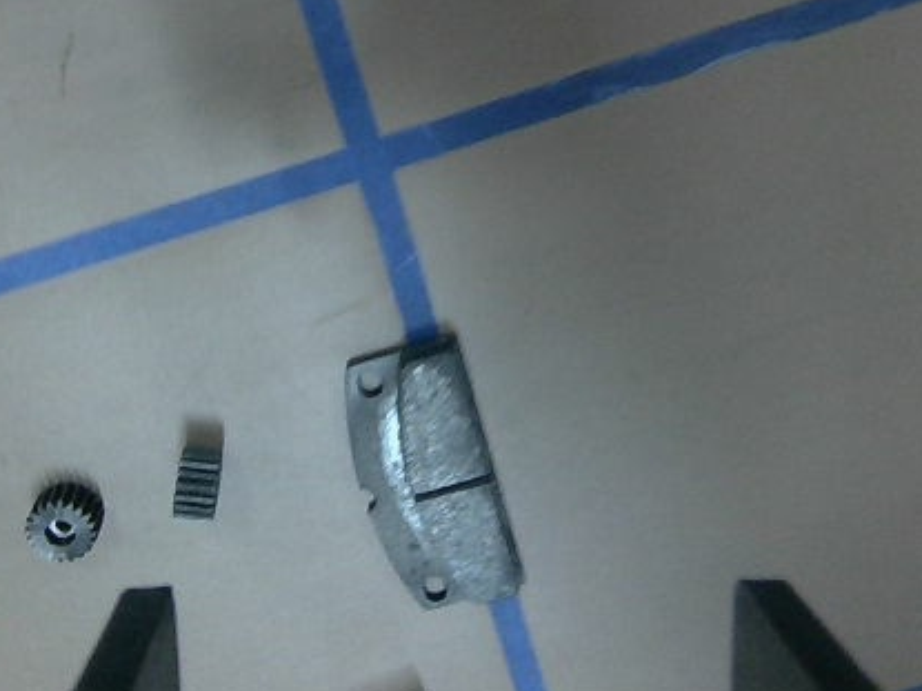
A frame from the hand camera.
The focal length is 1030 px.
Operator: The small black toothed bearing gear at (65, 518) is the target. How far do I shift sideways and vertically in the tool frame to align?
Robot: 0.105 meters left / 0.041 meters down
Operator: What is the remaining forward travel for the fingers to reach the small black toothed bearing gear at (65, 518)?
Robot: 0.145 meters
